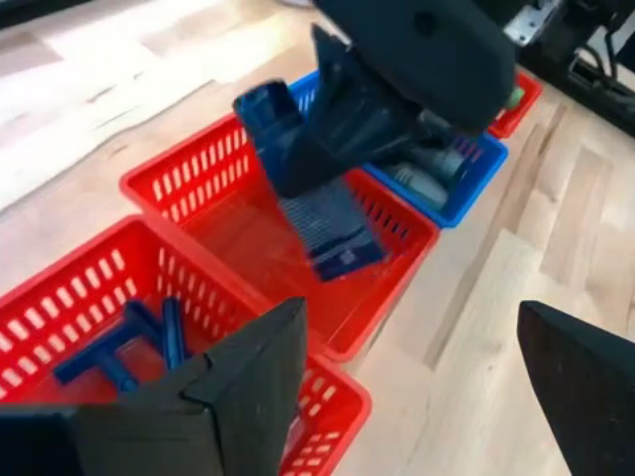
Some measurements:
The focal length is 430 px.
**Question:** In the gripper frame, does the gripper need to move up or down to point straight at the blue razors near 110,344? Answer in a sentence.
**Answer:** Shift down.

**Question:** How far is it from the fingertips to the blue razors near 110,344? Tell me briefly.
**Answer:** 18.6 cm in a straight line.

